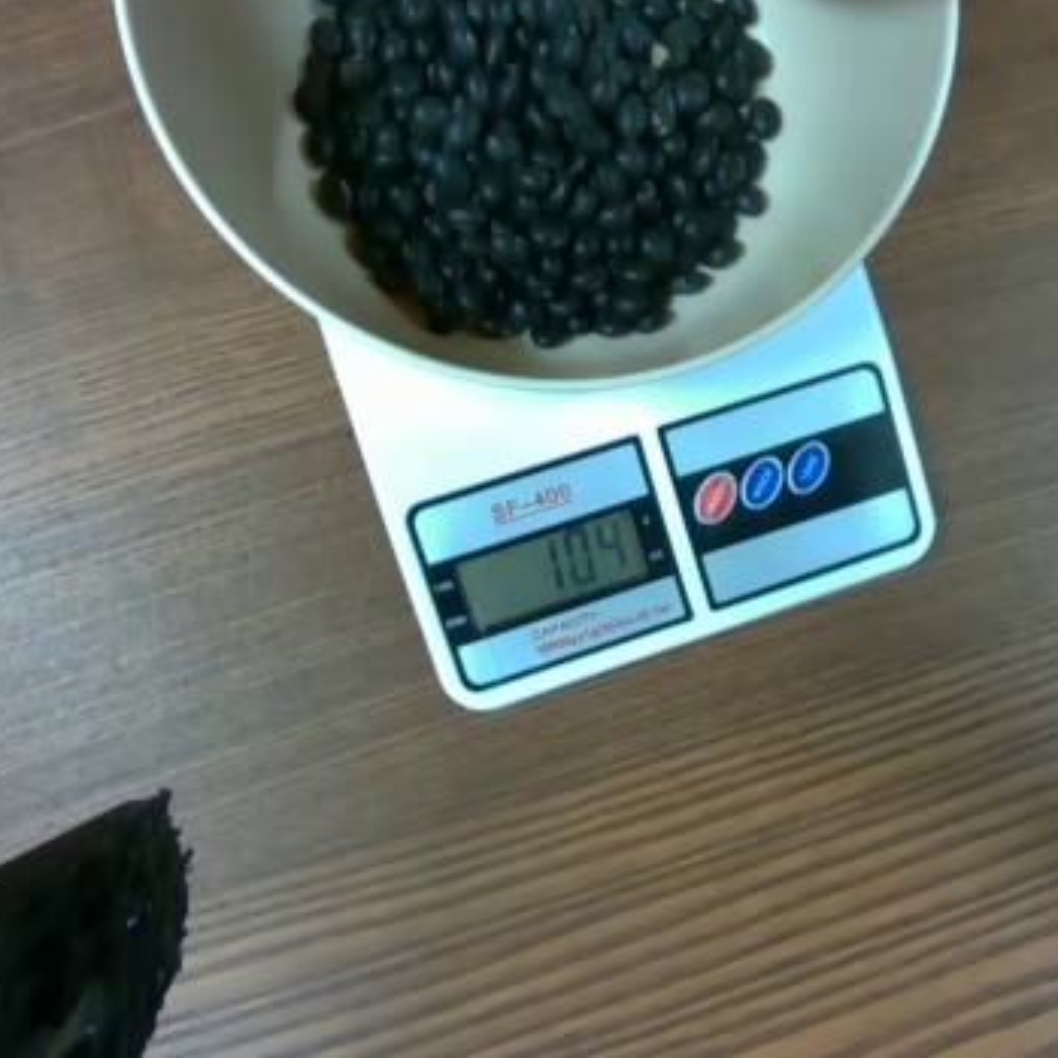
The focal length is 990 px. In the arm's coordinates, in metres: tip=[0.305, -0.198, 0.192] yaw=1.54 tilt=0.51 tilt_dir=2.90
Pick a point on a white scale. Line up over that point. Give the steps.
White scale: pixel (622, 516)
Going straight down, the gripper lands at: (585, 657)
Error right in the picture ≈ 0.010 m
Error up in the picture ≈ 0.039 m
Picture right, in the arm's axes = (cos(yaw), sin(yaw)) = (cos(1.54), sin(1.54)) = (0.031, 1.000)
Picture up, in the arm's axes = (-sin(yaw), cos(yaw)) = (-1.000, 0.031)
Move = error right * picture right + error up * picture up = 0.010 * (0.031, 1.000) + 0.039 * (-1.000, 0.031) = (-0.039, 0.011) m
New position = tip + move = (0.305, -0.198) + (-0.039, 0.011) = (0.266, -0.187) m
Length of the move = sqrt((-0.039)^2 + 0.011^2) = 0.041 m
Lined up before moving (within 0.02 m)? 0.041 >= 0.02, so no
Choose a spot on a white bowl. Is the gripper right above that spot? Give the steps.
White bowl: pixel (859, 22)
Going straight down, the gripper lands at: (585, 657)
Error right in the picture ≈ 0.060 m
Error up in the picture ≈ 0.157 m
Picture right, in the arm's axes = (cos(yaw), sin(yaw)) = (cos(1.54), sin(1.54)) = (0.031, 1.000)
Picture up, in the arm's axes = (-sin(yaw), cos(yaw)) = (-1.000, 0.031)
Move = error right * picture right + error up * picture up = 0.060 * (0.031, 1.000) + 0.157 * (-1.000, 0.031) = (-0.155, 0.065) m
New position = tip + move = (0.305, -0.198) + (-0.155, 0.065) = (0.150, -0.133) m
Length of the move = sqrt((-0.155)^2 + 0.065^2) = 0.168 m
Lined up (within 0.02 m)? 0.168 >= 0.02, so no
